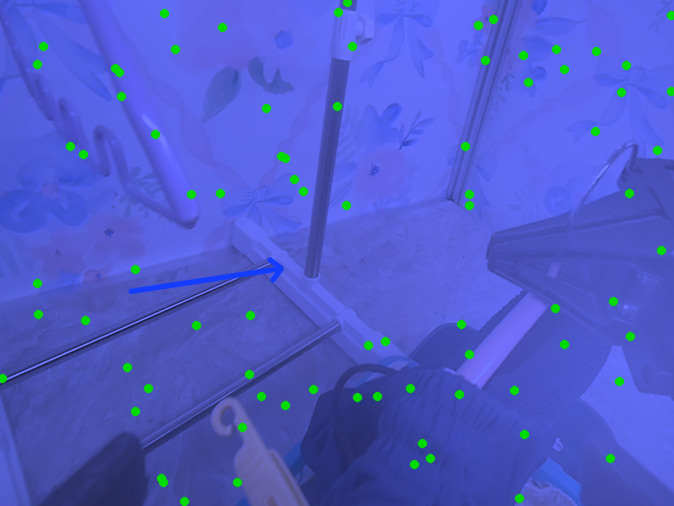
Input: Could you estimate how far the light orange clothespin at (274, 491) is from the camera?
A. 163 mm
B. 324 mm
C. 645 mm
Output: A
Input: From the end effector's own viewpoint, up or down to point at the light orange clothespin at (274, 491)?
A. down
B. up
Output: A
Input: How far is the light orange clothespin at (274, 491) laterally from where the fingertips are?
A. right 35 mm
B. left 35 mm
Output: B
